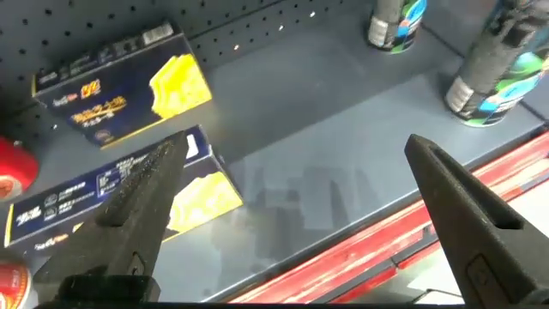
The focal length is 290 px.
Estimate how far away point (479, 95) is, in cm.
28.9
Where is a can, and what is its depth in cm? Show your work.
Pixel: (502, 71)
Opposite edges: (471, 49), (531, 88)
Size in pixels = √((531 − 471)² + (88 − 49)²) = 72 px
Real size ≈ 6.6 cm
Depth = focal length × real size / size in pixels = 290 × 6.6 / 72 = 26.6 cm
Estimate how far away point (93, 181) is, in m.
0.21
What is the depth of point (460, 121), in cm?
32.5
